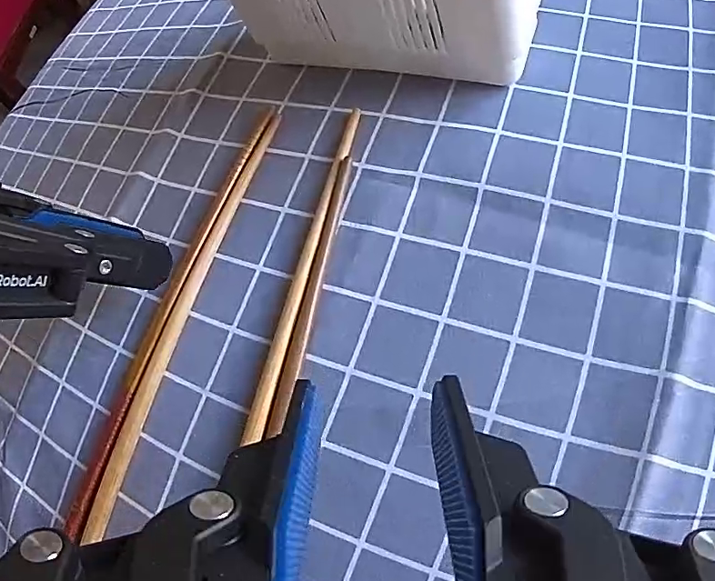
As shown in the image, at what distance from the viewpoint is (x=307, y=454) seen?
0.325 ft

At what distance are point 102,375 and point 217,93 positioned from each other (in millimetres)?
155

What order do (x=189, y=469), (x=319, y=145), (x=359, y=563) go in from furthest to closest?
(x=319, y=145)
(x=189, y=469)
(x=359, y=563)

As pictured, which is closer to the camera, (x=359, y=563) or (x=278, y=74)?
(x=359, y=563)

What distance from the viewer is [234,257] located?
232 mm

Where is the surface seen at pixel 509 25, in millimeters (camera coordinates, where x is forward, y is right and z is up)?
(190, 58, 100)

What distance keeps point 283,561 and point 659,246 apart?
0.553 feet

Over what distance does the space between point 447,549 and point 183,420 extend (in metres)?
0.111

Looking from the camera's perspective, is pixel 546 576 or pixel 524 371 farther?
pixel 524 371

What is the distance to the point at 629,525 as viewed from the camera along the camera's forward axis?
5.87 inches

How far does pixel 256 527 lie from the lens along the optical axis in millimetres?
76

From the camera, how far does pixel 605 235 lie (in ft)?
0.617

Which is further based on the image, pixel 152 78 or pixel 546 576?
pixel 152 78

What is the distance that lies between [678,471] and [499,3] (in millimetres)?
172

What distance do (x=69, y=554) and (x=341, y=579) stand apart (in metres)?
0.126

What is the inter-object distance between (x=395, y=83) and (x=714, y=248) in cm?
15.5

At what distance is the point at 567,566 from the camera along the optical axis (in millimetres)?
66

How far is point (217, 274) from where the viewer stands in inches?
9.11

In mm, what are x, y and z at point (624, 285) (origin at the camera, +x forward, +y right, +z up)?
(179, 92, 1)

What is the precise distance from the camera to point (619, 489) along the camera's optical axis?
0.507 feet

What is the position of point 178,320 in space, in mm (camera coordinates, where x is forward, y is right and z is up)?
(224, -74, -13)

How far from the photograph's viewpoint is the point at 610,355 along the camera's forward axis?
0.565 feet

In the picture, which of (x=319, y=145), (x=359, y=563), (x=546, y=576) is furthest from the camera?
(x=319, y=145)
